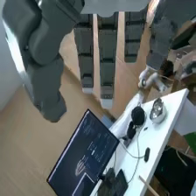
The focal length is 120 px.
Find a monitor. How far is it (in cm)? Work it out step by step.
Pixel: (86, 153)
Opposite edges: (64, 147), (103, 169)
Size in pixels = √((103 − 64)² + (169 − 147)²) = 45 px
Actual size ≈ 33.1 cm
Distance from the camera = focal length × actual size ÷ size in pixels = 120 × 33.1 ÷ 45 = 88.3 cm
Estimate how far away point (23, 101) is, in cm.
256.2
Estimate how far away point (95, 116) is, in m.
0.974
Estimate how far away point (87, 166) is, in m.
0.921
